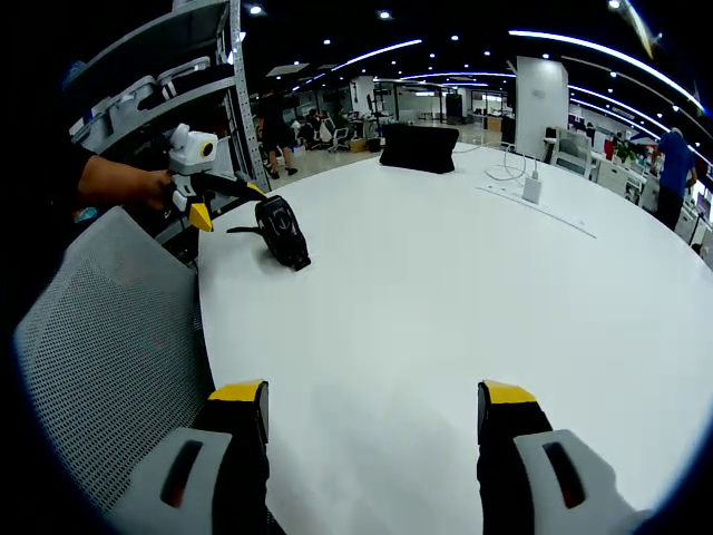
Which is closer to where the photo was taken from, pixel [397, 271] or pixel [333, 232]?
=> pixel [397, 271]
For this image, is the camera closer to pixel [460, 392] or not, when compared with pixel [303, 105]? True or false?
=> True.
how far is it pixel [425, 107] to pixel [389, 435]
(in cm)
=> 647.2
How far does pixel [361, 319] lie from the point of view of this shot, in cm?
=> 23.1
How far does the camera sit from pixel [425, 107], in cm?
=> 475.9
